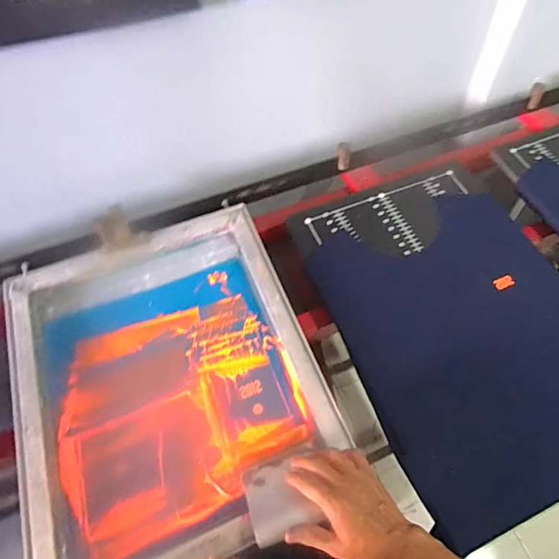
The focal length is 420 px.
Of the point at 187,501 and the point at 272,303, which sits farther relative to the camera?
the point at 272,303

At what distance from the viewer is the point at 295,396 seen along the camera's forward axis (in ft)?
2.057

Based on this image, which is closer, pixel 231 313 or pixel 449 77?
pixel 231 313

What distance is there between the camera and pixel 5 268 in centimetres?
76.2

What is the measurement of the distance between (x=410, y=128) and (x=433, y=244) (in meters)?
0.382

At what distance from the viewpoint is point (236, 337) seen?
683 millimetres

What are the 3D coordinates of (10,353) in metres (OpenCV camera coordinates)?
(-0.403, 0.112, 0.680)

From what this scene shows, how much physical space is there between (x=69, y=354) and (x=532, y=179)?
905mm

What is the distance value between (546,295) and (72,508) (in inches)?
30.62

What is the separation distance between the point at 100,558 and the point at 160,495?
0.299ft

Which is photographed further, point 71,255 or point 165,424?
point 71,255

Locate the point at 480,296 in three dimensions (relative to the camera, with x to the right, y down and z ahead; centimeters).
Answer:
(34.2, 2.9, 68.5)

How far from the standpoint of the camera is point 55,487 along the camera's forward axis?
57.8cm

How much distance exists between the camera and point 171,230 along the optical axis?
0.770 m

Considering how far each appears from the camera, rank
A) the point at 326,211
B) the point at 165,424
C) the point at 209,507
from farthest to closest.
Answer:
the point at 326,211 → the point at 165,424 → the point at 209,507

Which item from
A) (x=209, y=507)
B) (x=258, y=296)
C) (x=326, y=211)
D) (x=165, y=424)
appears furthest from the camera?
(x=326, y=211)

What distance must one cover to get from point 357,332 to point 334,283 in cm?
9.9

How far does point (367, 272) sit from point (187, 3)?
0.487 m

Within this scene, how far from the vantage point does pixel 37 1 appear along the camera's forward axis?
0.550 metres

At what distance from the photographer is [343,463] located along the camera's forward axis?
49.9 cm

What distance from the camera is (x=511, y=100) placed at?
90.4 cm

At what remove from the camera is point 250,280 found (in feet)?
2.375

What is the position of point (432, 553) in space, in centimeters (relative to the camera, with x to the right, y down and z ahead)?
(16.5, 29.4, 43.8)
